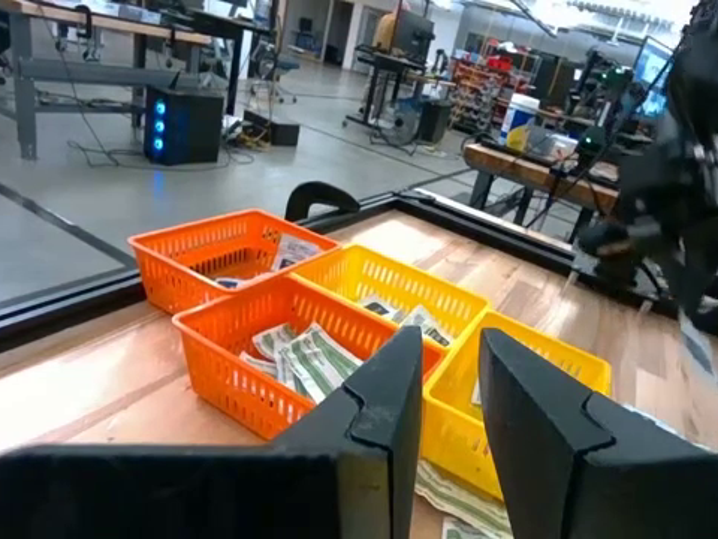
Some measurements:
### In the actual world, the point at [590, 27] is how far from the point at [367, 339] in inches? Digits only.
158.7

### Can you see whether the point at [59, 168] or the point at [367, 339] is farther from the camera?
point at [59, 168]

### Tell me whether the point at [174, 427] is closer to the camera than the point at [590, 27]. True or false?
True.

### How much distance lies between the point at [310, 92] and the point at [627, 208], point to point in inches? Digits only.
166.0

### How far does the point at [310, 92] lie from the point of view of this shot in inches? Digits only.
169.2

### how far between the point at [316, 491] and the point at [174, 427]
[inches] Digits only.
12.3

